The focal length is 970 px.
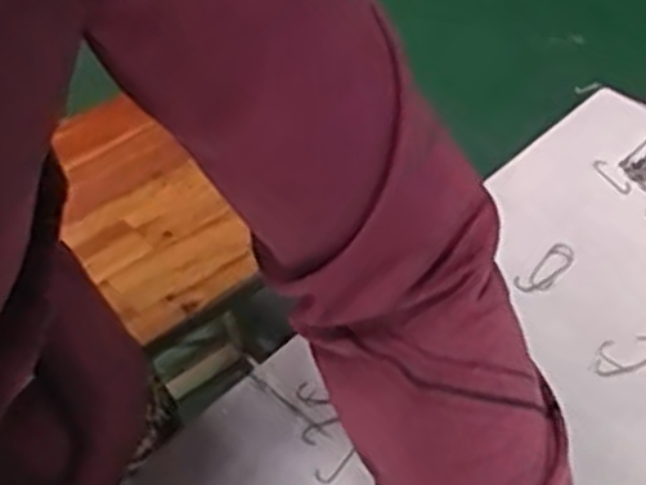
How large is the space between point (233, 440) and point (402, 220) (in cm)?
28.6

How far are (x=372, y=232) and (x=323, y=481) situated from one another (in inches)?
10.27

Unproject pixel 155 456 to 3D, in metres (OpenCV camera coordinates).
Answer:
(-0.093, 0.120, 0.555)

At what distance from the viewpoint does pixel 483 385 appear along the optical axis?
1.090ft

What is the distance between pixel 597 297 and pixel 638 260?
4.3 cm

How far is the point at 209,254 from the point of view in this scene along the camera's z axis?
0.880m

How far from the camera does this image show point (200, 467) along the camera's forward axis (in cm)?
54.1

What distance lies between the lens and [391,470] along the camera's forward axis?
1.182 feet

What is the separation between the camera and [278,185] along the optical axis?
12.10 inches

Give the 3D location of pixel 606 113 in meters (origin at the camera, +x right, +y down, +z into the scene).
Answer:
(0.214, -0.097, 0.715)

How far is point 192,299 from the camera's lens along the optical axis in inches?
33.33

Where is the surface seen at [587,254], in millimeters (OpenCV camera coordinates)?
(177, 8, 637)

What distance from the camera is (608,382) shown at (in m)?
0.563

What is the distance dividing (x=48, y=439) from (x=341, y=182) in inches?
7.98

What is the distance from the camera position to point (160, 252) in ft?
2.898

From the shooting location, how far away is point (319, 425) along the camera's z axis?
22.05 inches
